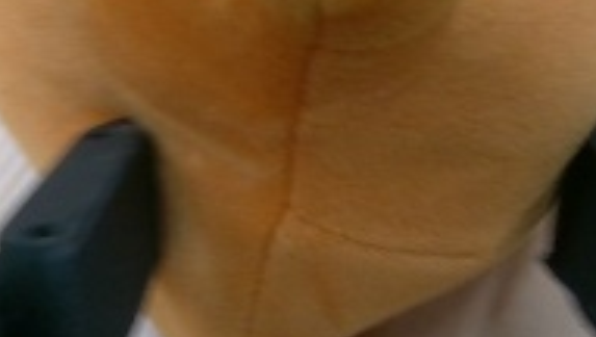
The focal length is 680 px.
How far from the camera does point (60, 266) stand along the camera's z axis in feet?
0.214

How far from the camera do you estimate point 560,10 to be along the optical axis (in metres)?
0.075

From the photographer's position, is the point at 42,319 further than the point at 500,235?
No

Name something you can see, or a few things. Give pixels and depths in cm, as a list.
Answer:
- orange toy [313, 51]: 7.3 cm

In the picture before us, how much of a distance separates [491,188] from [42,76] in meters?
0.061

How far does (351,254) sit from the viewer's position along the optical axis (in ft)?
0.284

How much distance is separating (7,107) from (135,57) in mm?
31

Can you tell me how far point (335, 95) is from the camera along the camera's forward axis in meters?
0.076

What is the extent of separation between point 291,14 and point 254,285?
3.8 centimetres

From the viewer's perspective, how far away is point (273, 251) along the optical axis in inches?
3.44

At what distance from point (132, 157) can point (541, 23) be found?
1.97 inches

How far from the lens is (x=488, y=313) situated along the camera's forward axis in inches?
5.31

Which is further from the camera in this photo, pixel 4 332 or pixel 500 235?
pixel 500 235

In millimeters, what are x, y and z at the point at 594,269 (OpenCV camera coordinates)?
(37, 13, 85)

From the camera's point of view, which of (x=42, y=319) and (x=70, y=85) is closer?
(x=42, y=319)

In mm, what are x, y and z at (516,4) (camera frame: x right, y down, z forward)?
(24, -18, 72)

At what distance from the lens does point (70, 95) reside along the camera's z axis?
91mm

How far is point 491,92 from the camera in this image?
7.5 cm
